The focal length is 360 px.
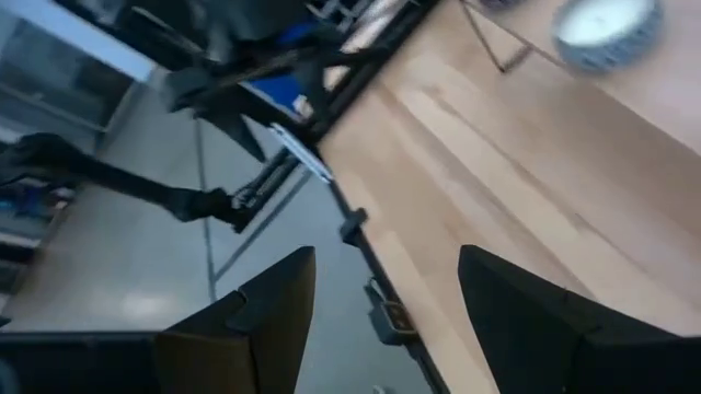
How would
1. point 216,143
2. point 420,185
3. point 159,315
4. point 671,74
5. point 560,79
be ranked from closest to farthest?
point 671,74 → point 560,79 → point 420,185 → point 159,315 → point 216,143

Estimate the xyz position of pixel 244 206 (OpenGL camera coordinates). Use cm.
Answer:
(-24.6, -1.4, -81.2)

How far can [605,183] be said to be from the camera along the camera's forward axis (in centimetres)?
36.8

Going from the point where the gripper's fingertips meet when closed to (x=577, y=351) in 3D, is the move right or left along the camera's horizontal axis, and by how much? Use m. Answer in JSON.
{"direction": "right", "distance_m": 0.026}

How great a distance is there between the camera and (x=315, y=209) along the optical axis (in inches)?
80.68

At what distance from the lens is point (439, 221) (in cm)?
48.7

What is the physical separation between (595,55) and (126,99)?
5750mm

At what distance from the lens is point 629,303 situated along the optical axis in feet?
1.055

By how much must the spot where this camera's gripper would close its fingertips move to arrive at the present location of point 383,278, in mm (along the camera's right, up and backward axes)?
(35, -96, -409)

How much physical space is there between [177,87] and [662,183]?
445 mm

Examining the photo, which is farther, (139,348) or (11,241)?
(11,241)

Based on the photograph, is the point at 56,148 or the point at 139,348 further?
the point at 56,148

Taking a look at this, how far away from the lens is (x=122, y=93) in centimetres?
476.7

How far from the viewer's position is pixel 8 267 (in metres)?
4.629

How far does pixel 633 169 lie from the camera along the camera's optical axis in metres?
0.355

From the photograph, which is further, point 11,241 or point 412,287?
point 11,241

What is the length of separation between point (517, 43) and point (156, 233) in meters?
3.783

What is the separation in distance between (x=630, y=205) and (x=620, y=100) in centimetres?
15.1

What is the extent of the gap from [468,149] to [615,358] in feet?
1.553

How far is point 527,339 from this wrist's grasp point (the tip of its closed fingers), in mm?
46

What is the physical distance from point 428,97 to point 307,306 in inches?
21.41

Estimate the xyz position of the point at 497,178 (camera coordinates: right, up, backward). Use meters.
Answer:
(0.185, 0.027, -0.451)

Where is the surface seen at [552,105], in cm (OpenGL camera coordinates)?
(24.7, 11.7, -43.6)

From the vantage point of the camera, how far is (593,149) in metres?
0.387

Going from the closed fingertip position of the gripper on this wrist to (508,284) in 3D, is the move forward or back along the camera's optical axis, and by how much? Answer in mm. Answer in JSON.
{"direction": "back", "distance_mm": 32}

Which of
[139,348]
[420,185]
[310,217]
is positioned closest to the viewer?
[139,348]

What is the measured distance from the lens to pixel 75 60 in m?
4.360
